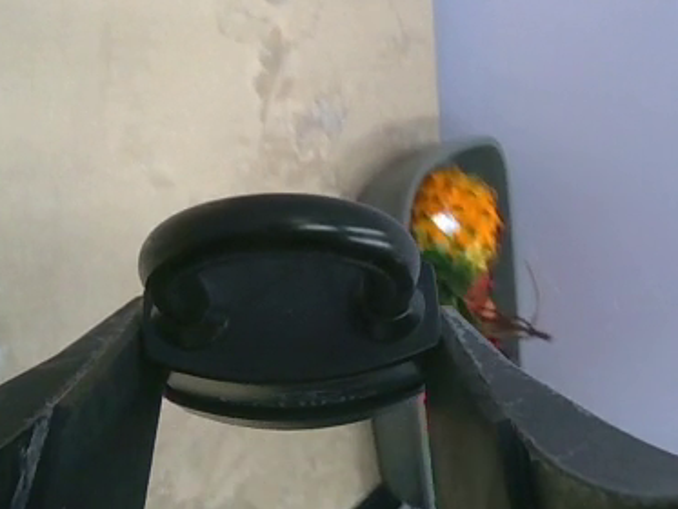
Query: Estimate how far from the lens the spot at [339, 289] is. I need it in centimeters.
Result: Approx. 12.8 cm.
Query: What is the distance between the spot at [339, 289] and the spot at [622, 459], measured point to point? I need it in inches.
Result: Approx. 2.5 in.
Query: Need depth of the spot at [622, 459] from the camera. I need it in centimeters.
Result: Approx. 7.3 cm.
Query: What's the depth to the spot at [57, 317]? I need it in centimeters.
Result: Approx. 37.9 cm.
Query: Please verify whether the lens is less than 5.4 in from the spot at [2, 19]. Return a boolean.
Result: False
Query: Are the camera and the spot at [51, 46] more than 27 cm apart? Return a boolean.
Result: True
